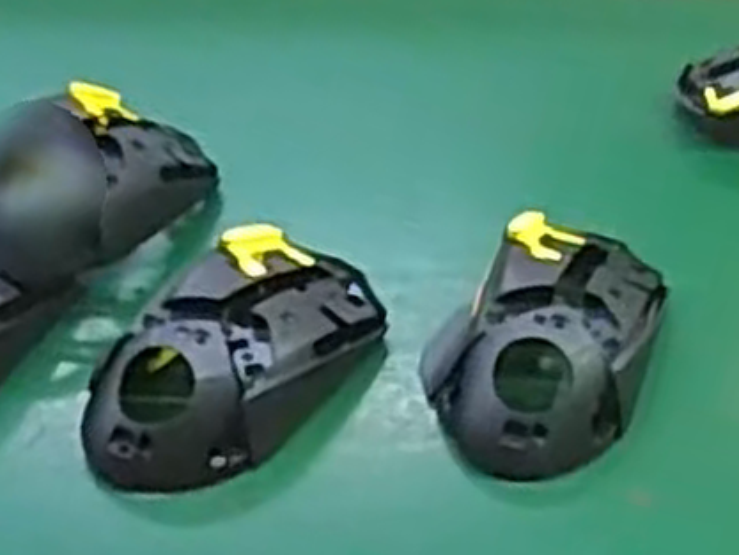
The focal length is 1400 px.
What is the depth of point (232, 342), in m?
0.46
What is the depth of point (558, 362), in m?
0.47
